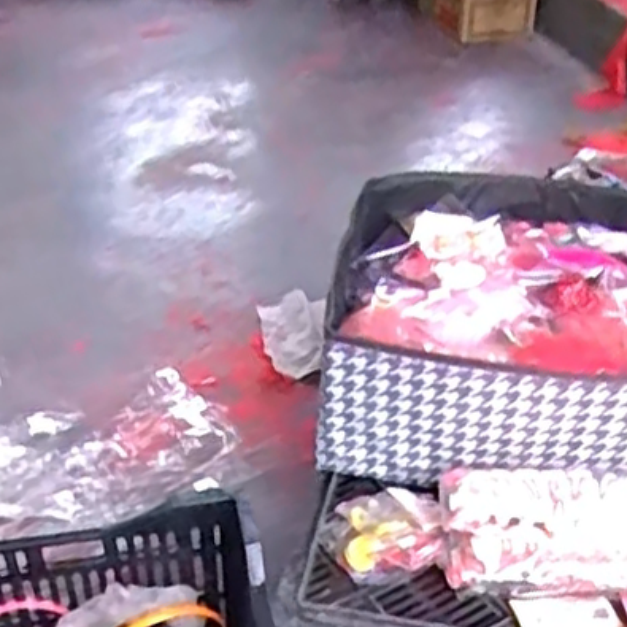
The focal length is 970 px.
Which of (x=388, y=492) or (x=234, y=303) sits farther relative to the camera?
(x=234, y=303)

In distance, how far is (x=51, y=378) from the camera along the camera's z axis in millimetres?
1499

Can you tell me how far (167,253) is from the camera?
1.820 meters

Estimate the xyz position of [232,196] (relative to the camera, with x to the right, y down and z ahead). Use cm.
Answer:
(-15.5, -22.5, 189.4)

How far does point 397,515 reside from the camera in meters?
0.855

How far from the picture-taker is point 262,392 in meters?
1.336

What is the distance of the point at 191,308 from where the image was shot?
160.3cm

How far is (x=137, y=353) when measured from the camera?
1517 millimetres

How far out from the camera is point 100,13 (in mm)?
2405

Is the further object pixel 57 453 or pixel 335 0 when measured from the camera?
pixel 335 0

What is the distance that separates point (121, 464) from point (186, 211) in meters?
0.797

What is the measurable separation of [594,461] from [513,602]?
0.491 ft

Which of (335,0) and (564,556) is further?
(335,0)

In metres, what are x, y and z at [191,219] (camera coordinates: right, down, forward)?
(-0.234, -0.179, 1.889)

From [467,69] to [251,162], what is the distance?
578 mm

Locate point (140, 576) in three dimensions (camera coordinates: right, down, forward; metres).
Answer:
(-0.157, 0.239, 0.873)

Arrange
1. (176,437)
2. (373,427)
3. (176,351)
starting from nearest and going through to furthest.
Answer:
(373,427), (176,437), (176,351)

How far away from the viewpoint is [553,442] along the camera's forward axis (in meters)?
0.829

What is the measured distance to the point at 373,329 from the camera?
870mm

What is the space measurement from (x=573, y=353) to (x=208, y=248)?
1.056 meters

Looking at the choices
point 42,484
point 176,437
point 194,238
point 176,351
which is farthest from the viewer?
point 194,238

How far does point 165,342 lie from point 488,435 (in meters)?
0.790

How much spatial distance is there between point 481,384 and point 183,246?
3.573 ft
